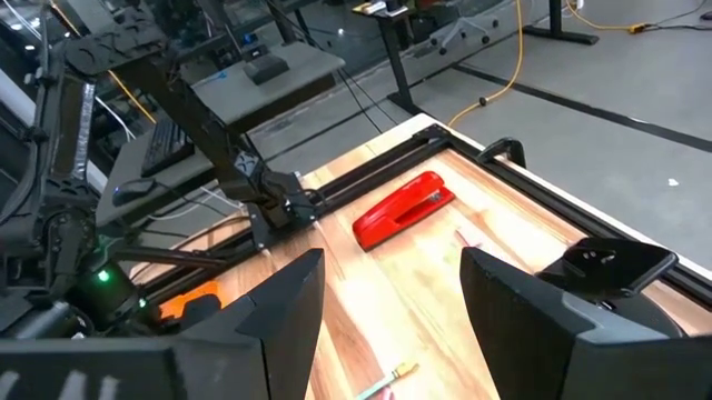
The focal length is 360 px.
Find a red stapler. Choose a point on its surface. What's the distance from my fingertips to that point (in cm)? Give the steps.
Where the fingertips would meet: pixel (397, 260), depth ≈ 10.9 cm
Red stapler: pixel (424, 195), depth ≈ 58.4 cm
Ahead = object depth − fingertip depth = 58.4 − 10.9 = 47.5 cm
Right of the fingertips ≈ 8.9 cm
Down from the fingertips ≈ -2.6 cm
Distance = √(ahead² + right² + down²) = √(47.5² + 8.9² + (-2.6)²) = 48.4 cm
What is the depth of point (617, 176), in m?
1.631
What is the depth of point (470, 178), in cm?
63.4
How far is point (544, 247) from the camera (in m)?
0.477
